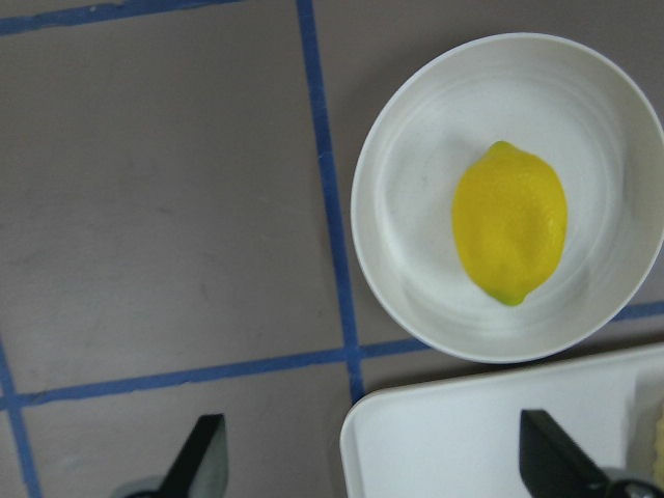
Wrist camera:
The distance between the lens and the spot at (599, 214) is 12.4 in.
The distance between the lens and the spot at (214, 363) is 13.0 in.
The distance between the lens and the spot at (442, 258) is 12.5 in.
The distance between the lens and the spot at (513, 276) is 10.4 in.
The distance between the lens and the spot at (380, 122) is 10.9 in.
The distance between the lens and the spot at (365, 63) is 11.8 in.
